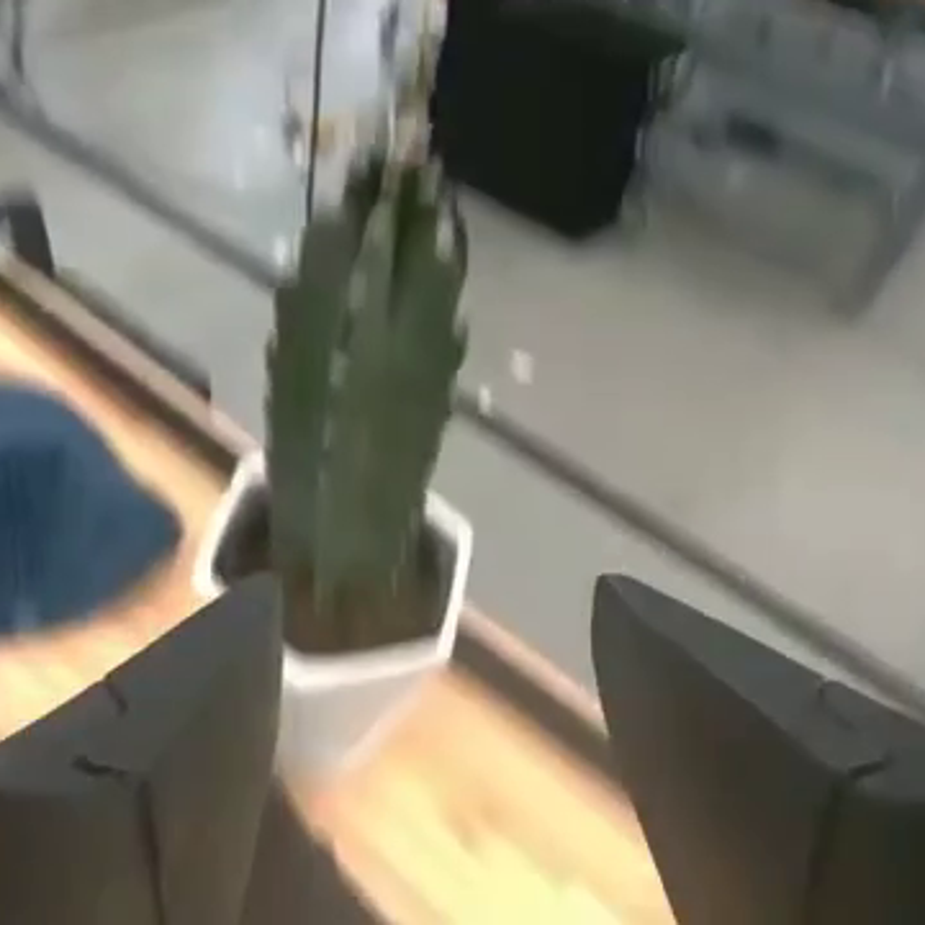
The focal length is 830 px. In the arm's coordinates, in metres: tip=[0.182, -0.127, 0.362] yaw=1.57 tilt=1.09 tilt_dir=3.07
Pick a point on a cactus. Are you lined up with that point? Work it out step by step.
Cactus: pixel (363, 440)
Spot straight below the gripper: below the image
Offset right in the image ≈ 0.004 m
Offset up in the image ≈ 0.146 m
Image right, in the arm's axes = (cos(yaw), sin(yaw)) = (cos(1.57), sin(1.57)) = (0.001, 1.000)
Image up, in the arm's axes = (-sin(yaw), cos(yaw)) = (-1.000, 0.001)
Move = offset right · image right + offset up · image up = 0.004 · (0.001, 1.000) + 0.146 · (-1.000, 0.001) = (-0.146, 0.004) m
New position = tip + move = (0.182, -0.127) + (-0.146, 0.004) = (0.036, -0.123) m
Length of the move = √((-0.146)² + 0.004²) = 0.146 m
Lined up (within 0.02 m)? 0.146 ≥ 0.02, so no
